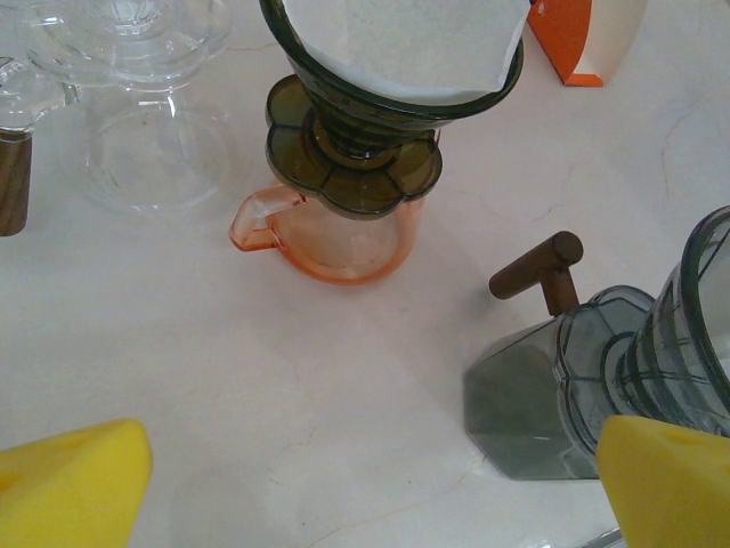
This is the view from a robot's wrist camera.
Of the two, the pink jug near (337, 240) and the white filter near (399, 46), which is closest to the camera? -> white filter
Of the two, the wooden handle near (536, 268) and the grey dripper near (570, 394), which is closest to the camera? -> grey dripper
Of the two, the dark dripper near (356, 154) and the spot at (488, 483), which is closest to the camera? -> dark dripper near (356, 154)
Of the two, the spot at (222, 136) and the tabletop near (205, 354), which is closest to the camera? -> tabletop near (205, 354)
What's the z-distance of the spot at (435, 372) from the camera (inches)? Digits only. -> 11.4
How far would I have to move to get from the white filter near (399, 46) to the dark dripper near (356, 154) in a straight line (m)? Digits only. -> 0.079
